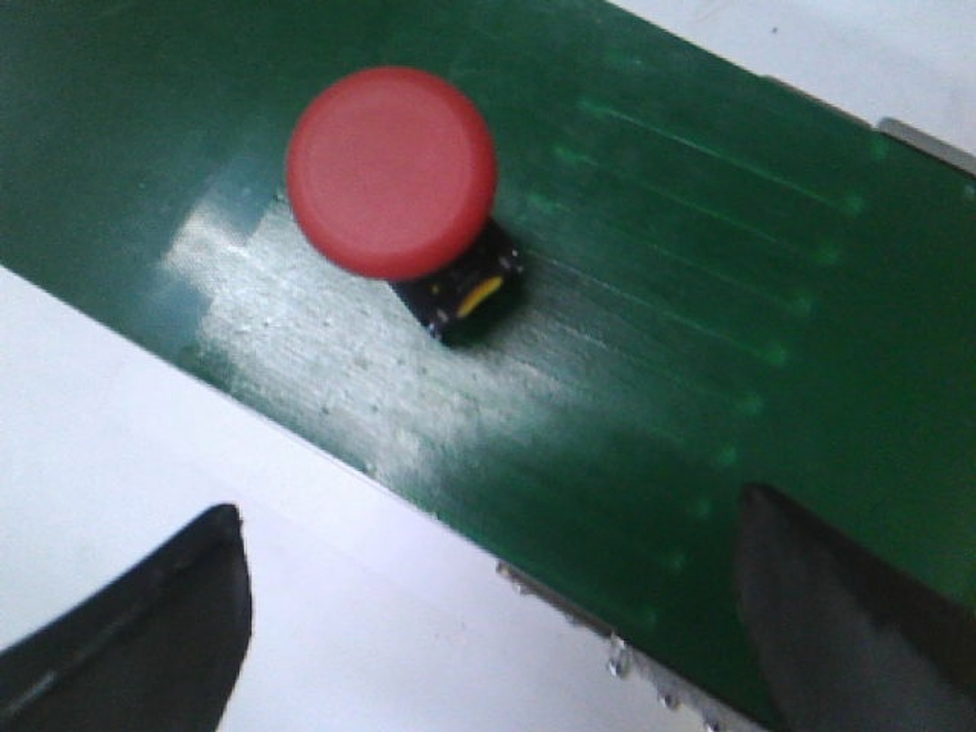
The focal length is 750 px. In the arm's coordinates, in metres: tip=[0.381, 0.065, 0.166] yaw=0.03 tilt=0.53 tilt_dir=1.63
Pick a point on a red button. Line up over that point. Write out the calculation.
Red button: at (391, 153)
Where the gripper would land: (506, 522)
Offset right in the picture: about -0.019 m
Offset up in the picture: about 0.073 m
Picture right, in the arm's axes = (cos(yaw), sin(yaw)) = (cos(0.03), sin(0.03)) = (1.000, 0.030)
Picture up, in the arm's axes = (-sin(yaw), cos(yaw)) = (-0.030, 1.000)
Move = offset right * picture right + offset up * picture up = -0.019 * (1.000, 0.030) + 0.073 * (-0.030, 1.000) = (-0.021, 0.072) m
Target = tip + move = (0.381, 0.065) + (-0.021, 0.072) = (0.360, 0.137) m
Length of the move = sqrt((-0.021)^2 + 0.072^2) = 0.075 m
Lined up before the move (within 0.02 m)? 0.075 >= 0.02, so no
